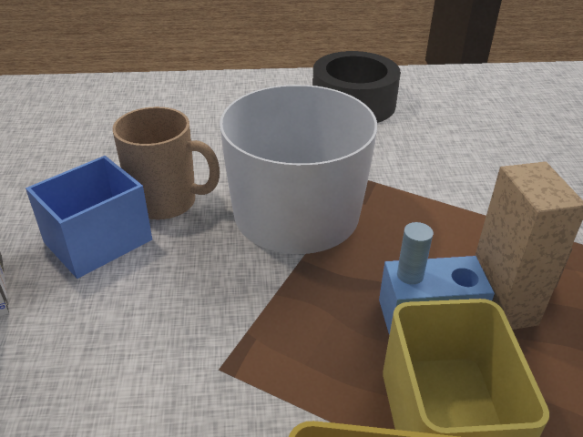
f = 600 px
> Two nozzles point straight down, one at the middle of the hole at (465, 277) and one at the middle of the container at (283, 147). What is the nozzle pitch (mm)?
Roughly 186mm.
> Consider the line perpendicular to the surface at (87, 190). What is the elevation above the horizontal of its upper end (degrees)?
Roughly 0 degrees.
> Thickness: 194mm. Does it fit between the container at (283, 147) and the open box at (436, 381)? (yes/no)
No.
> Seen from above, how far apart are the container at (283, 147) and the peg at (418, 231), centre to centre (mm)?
Roughly 159mm.
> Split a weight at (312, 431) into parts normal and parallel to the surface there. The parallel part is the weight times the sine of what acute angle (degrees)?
Roughly 89 degrees.
